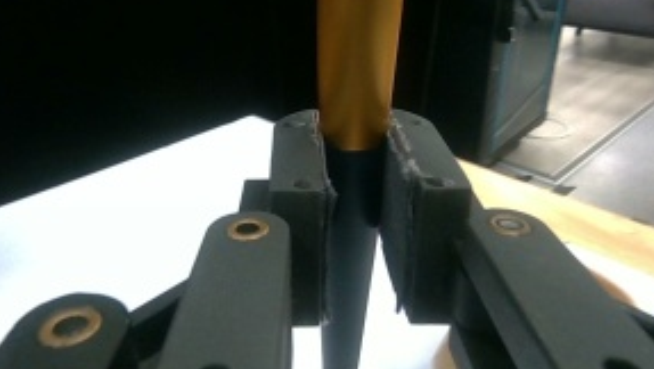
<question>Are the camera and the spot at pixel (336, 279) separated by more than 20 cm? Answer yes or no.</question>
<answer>No.</answer>
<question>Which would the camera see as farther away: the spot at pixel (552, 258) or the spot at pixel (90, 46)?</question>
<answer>The spot at pixel (90, 46).</answer>
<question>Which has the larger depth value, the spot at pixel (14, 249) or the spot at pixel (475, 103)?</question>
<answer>The spot at pixel (475, 103).</answer>
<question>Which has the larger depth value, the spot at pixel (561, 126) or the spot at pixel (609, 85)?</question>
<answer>The spot at pixel (609, 85).</answer>
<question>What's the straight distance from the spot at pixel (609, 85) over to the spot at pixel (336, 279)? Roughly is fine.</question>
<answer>313 cm.</answer>
